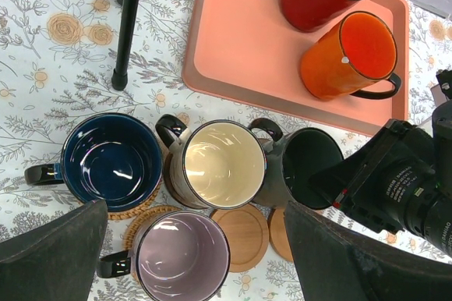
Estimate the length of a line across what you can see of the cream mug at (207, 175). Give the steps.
Actual span ≈ 8.4 cm
Opposite edges: (205, 206), (213, 121)
Span in pixels = √((213 - 205)² + (206 - 121)²) = 85 px
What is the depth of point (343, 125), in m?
0.456
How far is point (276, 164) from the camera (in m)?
0.315
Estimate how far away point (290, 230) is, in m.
0.143
